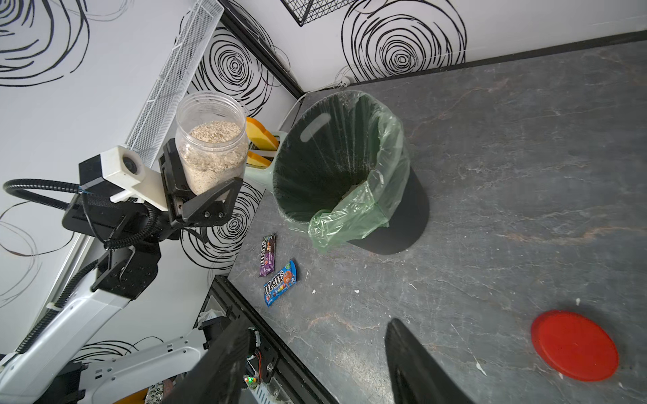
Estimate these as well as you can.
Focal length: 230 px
If an outpainting tool extended the scene outward past the jar, away from the red lid, which border would grow, right or left?
left
Would a gripper nudging the jar straight to the image's vertical midline push it right or left?
right
To tow the red lid toward the nearer side edge of the picture, do you pull it left?
no
